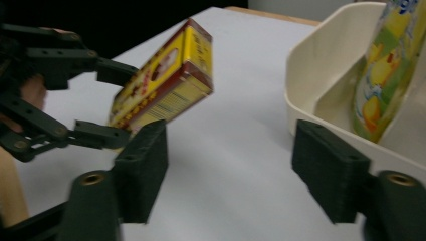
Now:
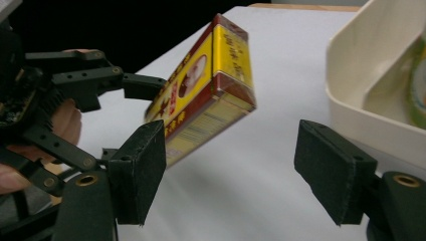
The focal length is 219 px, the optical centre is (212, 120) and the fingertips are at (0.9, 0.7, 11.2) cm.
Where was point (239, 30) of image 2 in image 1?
[206, 33]
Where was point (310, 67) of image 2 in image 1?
[274, 73]
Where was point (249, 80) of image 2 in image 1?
[210, 71]
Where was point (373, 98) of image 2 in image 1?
[323, 107]
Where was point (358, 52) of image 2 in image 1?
[314, 64]
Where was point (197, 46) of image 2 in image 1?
[170, 41]
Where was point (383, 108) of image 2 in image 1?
[331, 117]
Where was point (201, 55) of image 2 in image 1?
[173, 48]
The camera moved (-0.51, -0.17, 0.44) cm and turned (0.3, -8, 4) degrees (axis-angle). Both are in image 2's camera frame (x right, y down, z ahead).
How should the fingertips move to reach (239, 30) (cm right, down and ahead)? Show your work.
In image 1: (206, 33)
Lens distortion: small
Corrected for the turn = (206, 33) rotated by (-0.3, 8, -4) degrees = (231, 34)
Parallax in x = 231 - 239 = -8 px, too small to triangulate
Estimated depth ≈ 13.4 cm
Right of the camera = (x - centre x) * depth / focal length = (239 - 212) * 13.4 / 219 = 1.7 cm
Down from the camera = (y - centre y) * depth / focal length = (30 - 120) * 13.4 / 219 = -5.5 cm
Offset = (right, down, depth) - fingertips = (1.7, -5.5, 13.4) - (0.9, 0.7, 11.2) = (0.8, -6.2, 2.2) cm
Would the fingertips close on that exact spot? no
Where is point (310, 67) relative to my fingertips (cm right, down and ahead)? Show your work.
In image 1: (274, 73)
Lens distortion: small
Corrected for the turn = (274, 73) rotated by (-0.3, 8, -4) degrees = (305, 66)
Parallax in x = 305 - 310 = -5 px, too small to triangulate
Estimated depth ≈ 29.8 cm
Right of the camera ≈ 13.5 cm
Down from the camera ≈ -7.2 cm
Offset = (right, down, depth) - fingertips = (13.5, -7.2, 29.8) - (0.9, 0.7, 11.2) = (12.6, -7.9, 18.6) cm
Would the fingertips close on that exact spot? no
